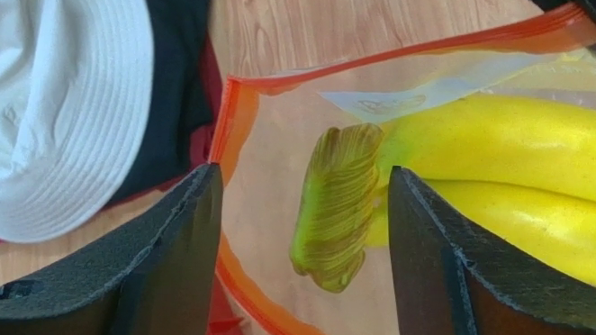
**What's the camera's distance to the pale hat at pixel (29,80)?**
About 18.2 inches from the camera.

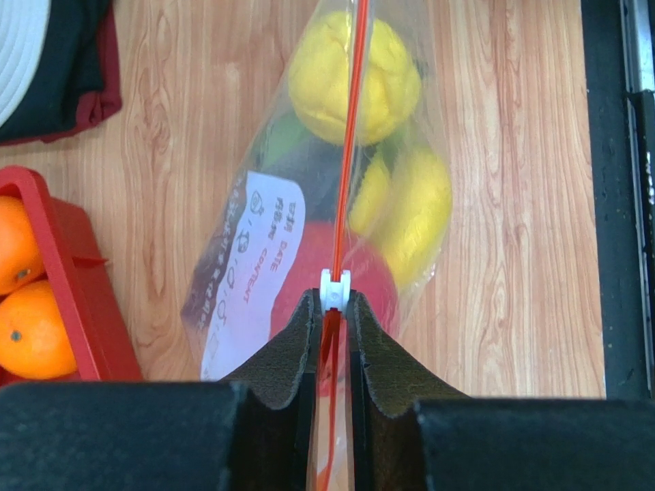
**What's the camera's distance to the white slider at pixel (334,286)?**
About 5.3 inches from the camera.

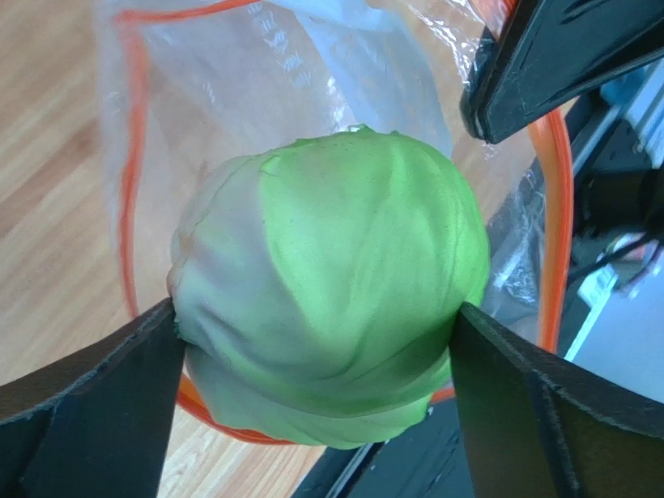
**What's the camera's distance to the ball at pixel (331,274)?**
About 4.6 inches from the camera.

